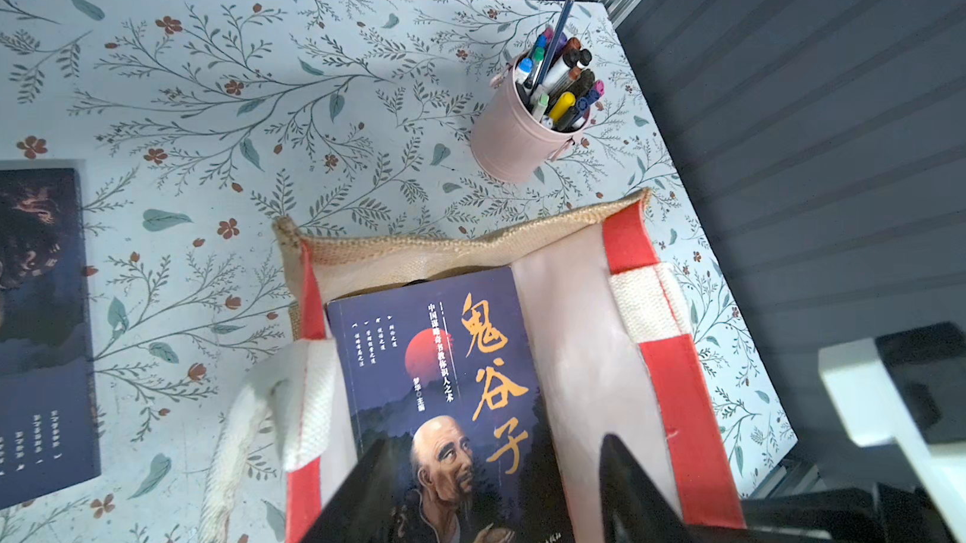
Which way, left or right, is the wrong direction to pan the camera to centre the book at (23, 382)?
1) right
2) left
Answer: 1
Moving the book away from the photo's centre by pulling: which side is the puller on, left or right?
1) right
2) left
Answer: 2
